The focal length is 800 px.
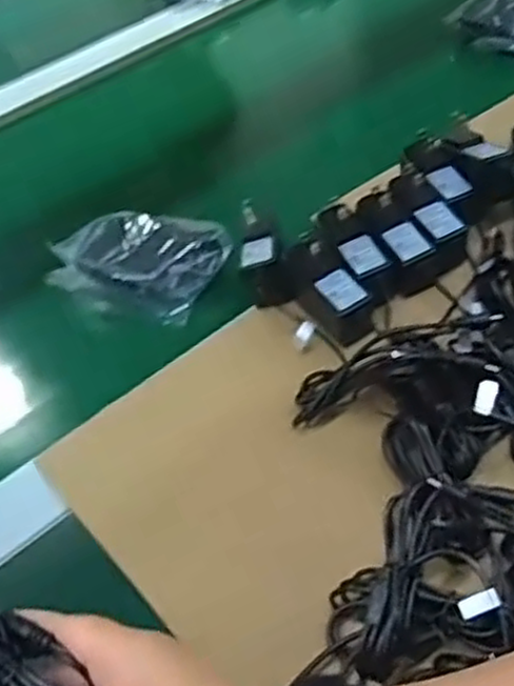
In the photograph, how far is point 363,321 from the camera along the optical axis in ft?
1.670

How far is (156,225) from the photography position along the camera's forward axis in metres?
0.621

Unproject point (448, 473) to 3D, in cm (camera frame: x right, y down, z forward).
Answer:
(10.8, 7.4, 43.6)

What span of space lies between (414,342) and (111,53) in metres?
0.614

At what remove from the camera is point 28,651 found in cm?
31.9

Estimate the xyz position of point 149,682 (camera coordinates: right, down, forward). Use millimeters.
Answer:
(-37, 122, 289)

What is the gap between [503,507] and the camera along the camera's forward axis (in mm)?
425

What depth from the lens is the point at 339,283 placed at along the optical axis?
1.705ft

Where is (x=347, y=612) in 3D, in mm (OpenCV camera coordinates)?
(48, 141, 408)

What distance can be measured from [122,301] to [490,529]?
0.340m

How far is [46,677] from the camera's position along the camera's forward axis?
1.040ft

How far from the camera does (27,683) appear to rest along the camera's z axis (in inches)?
12.25

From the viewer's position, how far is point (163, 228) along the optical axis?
0.623 m

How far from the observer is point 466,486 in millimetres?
431

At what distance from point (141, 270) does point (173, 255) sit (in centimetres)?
2.7
